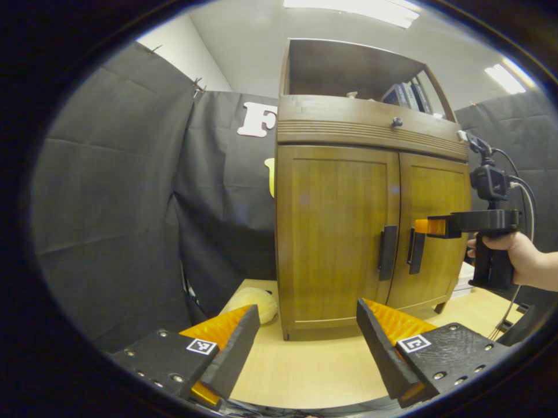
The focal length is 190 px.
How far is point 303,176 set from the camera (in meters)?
0.287

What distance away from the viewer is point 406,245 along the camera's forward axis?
0.275 metres

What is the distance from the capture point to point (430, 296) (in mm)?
278

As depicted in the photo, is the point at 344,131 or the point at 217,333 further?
the point at 344,131

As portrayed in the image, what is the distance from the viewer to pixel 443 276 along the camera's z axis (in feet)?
0.883

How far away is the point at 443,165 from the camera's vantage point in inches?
9.68

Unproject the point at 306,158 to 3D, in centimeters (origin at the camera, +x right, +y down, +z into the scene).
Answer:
(4.2, -9.2, 28.2)

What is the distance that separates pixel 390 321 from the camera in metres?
0.077

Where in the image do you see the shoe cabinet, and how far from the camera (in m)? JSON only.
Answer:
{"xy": [340, 232], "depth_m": 0.289}

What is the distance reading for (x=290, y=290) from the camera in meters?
0.307

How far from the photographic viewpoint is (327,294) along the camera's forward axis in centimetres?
30.1

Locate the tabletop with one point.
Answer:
(306, 371)

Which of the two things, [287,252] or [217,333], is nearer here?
[217,333]

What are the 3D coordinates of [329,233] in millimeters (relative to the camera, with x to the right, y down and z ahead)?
(82, 46, 291)

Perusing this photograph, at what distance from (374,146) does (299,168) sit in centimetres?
13.8

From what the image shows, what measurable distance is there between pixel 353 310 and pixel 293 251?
7.60 inches

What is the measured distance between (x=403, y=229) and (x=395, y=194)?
72 mm

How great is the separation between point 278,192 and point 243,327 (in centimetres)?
23.0
